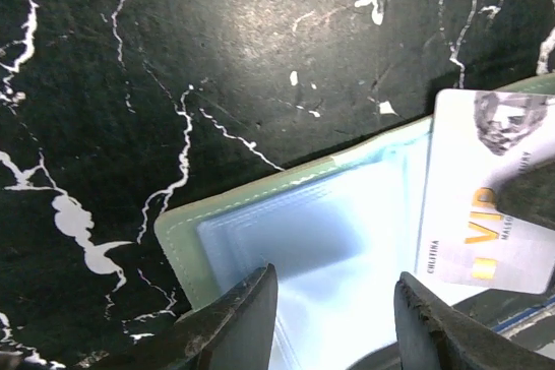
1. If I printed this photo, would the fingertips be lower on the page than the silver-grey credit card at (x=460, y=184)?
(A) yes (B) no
(A)
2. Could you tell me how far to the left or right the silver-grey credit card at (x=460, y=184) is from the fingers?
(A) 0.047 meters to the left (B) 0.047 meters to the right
(B)
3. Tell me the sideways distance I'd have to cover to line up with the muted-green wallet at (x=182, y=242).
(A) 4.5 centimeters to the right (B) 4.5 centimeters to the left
(B)
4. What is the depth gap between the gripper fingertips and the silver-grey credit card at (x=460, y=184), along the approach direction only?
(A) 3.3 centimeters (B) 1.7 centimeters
(A)
